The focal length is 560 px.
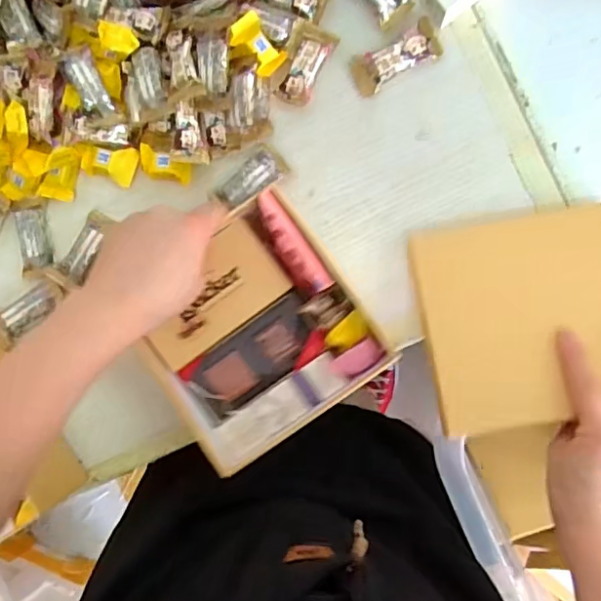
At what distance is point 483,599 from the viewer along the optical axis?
0.45 metres

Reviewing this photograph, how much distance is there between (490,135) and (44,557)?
4.473 feet

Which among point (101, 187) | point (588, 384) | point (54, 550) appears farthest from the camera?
point (54, 550)

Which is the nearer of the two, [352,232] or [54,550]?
[352,232]

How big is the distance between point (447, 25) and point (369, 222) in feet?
0.61

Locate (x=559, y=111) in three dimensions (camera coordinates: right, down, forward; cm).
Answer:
(22.6, -16.5, 49.2)

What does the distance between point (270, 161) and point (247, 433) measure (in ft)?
0.79

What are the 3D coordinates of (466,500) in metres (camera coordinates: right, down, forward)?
(0.150, 0.181, 0.510)

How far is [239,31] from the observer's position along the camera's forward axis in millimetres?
478

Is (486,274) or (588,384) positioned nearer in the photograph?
(588,384)

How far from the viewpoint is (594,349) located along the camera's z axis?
0.43 metres

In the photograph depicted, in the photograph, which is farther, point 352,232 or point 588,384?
point 352,232

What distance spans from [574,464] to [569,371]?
0.07 metres

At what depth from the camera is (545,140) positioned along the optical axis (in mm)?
492

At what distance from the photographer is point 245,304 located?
46.1 centimetres

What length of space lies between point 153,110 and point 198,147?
4.9 centimetres

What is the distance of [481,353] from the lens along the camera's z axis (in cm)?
44.7

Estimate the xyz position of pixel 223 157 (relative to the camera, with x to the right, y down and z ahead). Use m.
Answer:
(-0.070, -0.131, 0.516)

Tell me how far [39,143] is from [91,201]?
0.216 feet

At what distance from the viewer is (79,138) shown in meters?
0.51

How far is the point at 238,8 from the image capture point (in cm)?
50.4

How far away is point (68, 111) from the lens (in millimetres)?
501

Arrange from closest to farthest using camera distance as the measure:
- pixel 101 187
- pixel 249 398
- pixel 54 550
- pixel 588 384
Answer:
pixel 588 384 → pixel 249 398 → pixel 101 187 → pixel 54 550
